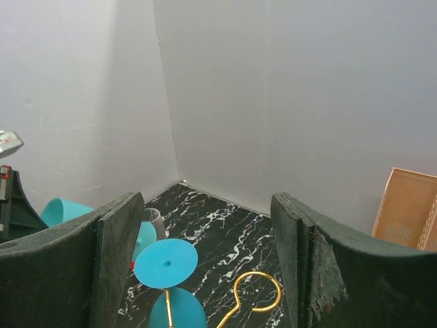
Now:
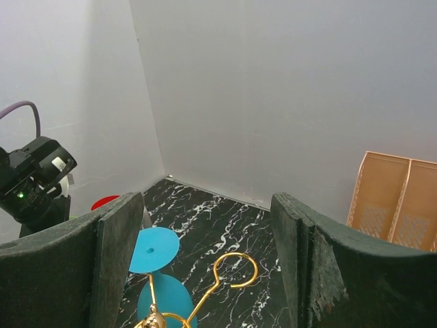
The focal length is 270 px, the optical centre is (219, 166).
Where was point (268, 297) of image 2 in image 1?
[281, 315]
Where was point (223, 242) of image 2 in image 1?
[236, 253]
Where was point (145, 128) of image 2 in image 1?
[162, 132]
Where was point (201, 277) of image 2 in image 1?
[213, 288]
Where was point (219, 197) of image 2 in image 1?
[233, 206]
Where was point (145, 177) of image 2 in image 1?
[159, 181]
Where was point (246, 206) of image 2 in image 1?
[260, 216]
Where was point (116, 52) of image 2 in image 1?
[137, 56]
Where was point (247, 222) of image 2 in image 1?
[261, 233]
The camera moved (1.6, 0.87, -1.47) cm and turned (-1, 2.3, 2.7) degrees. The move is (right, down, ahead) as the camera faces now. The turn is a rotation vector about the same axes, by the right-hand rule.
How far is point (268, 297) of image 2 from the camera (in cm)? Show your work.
Match in image 1: (281, 315)
Lens distortion: small
Corrected for the turn = (281, 315) rotated by (1, -2.3, -2.7) degrees = (276, 305)
Shift in x = 276 − 268 = 8 px, too small to triangulate
Depth by eye ≈ 58.8 cm
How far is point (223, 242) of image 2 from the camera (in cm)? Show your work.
Match in image 1: (236, 253)
Lens distortion: small
Corrected for the turn = (236, 253) rotated by (1, -2.3, -2.7) degrees = (229, 247)
Shift in x = 229 − 223 = 6 px, too small to triangulate
Depth by eye ≈ 74.6 cm
